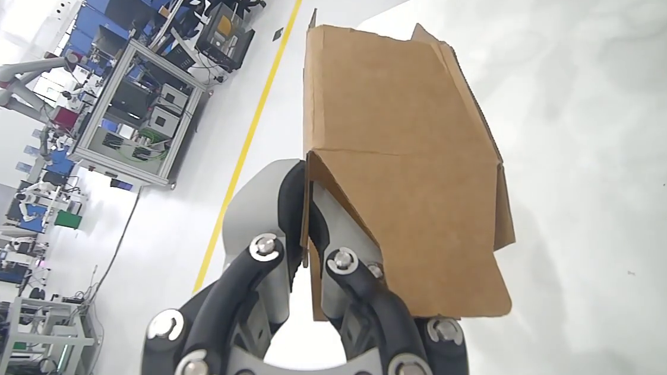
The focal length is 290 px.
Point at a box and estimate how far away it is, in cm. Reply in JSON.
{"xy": [399, 140], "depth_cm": 11.4}
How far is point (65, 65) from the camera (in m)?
2.584
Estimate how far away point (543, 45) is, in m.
0.373
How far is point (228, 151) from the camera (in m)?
2.353
